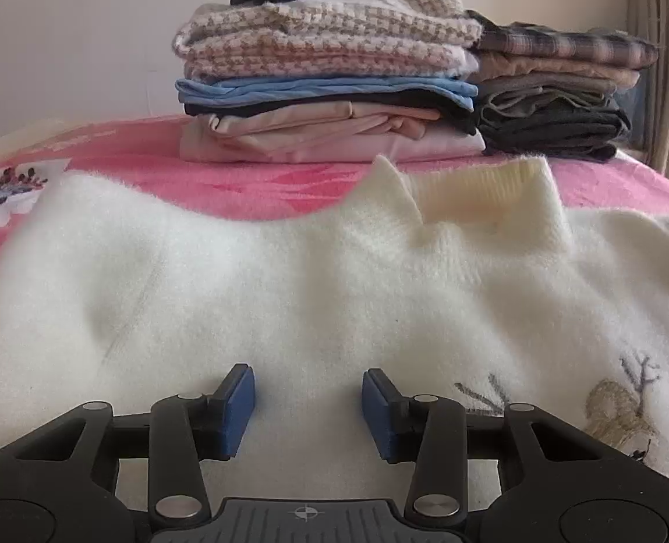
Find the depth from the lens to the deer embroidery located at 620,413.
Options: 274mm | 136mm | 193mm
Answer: 136mm
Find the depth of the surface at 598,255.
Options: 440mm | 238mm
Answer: 238mm
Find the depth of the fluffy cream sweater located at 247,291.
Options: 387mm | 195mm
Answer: 195mm
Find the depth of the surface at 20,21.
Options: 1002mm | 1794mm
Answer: 1002mm
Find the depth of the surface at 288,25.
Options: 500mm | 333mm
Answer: 333mm
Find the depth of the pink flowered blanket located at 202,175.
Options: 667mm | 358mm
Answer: 358mm
